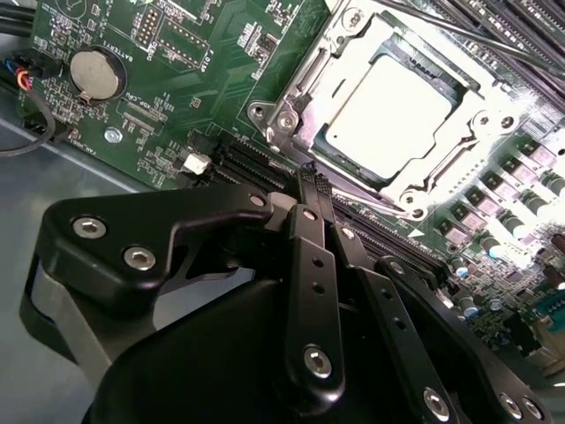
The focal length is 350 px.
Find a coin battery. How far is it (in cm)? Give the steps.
Pixel: (95, 74)
Opposite edges: (70, 78), (125, 69)
Apparent size = √((125 − 70)² + (78 − 69)²) = 56 px
Physical size ≈ 2.3 cm
Depth = focal length × physical size / apparent size = 350 × 2.3 / 56 = 14.4 cm
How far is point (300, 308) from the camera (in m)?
0.074
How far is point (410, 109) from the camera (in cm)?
14.4
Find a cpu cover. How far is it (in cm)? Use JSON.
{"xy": [300, 93], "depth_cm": 14.5}
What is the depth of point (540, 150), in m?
0.151
